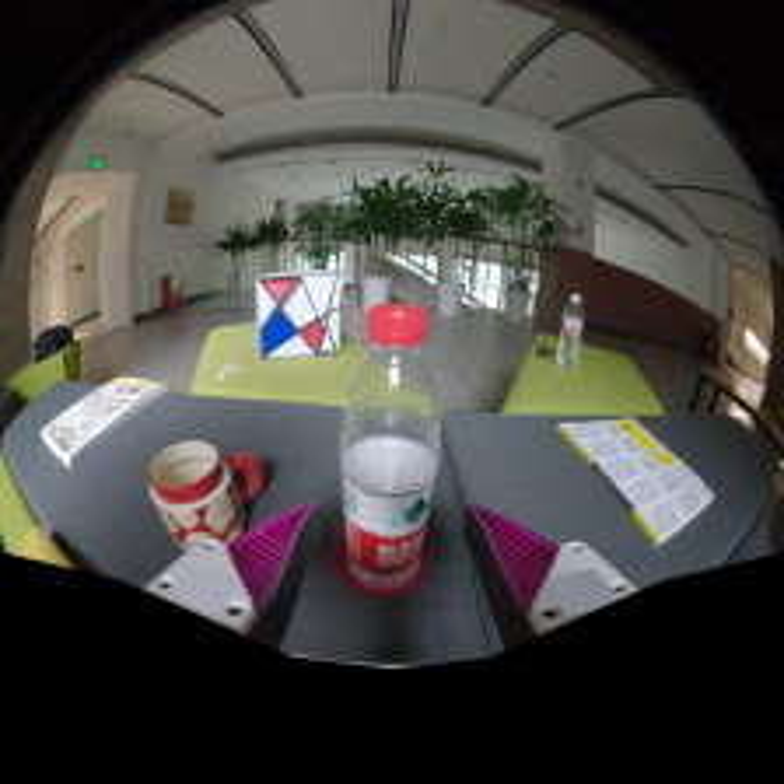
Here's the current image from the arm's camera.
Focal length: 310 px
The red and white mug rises 89 mm from the table.
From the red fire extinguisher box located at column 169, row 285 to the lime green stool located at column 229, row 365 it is 4675 mm.
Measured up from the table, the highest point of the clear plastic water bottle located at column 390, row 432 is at 228 mm.
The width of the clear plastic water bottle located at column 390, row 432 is 57 mm.
